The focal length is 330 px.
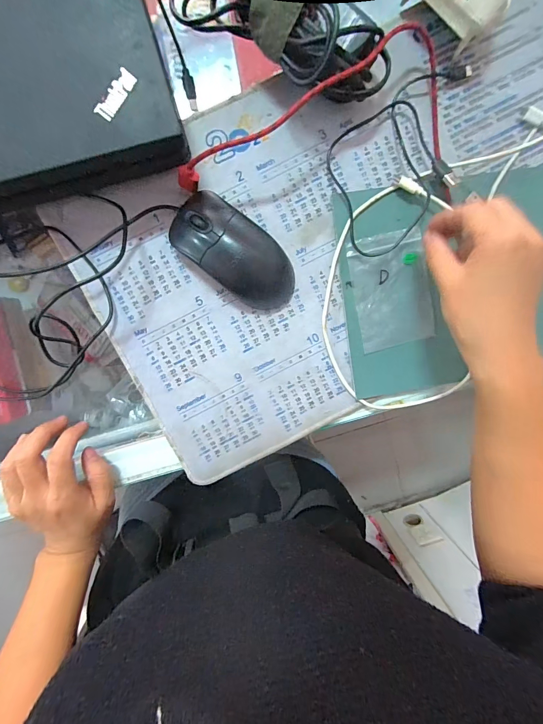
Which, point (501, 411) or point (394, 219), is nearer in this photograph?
point (501, 411)

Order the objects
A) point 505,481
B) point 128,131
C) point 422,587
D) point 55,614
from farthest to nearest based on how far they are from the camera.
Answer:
point 422,587 > point 55,614 > point 505,481 > point 128,131

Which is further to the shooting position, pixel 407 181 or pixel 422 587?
pixel 422 587

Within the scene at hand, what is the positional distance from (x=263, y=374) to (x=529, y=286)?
0.685 ft

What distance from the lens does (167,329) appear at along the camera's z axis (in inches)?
11.84

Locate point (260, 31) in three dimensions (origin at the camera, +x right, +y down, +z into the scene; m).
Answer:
(-0.008, -0.238, 0.241)

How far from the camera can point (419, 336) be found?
315 millimetres

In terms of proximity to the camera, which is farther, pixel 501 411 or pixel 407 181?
pixel 407 181

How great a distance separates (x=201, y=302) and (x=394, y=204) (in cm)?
19.4

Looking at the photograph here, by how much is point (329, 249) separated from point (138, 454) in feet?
0.90

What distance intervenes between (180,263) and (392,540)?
121.4 cm

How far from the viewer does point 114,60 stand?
21.2cm

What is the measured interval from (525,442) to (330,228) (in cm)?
22.6

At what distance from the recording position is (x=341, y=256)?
300 mm

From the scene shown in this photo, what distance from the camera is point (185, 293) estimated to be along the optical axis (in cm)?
29.8

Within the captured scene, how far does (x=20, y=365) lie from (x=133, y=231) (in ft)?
0.97

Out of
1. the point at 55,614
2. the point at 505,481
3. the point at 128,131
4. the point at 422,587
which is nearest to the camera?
the point at 128,131

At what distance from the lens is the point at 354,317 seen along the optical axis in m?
0.31

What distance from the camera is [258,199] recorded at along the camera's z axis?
11.47 inches

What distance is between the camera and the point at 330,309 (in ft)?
1.02

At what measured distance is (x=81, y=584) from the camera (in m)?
0.30

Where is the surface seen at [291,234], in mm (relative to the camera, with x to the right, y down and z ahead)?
(18, -113, 298)

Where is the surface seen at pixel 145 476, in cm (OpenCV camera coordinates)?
(-12.4, 11.2, 32.8)
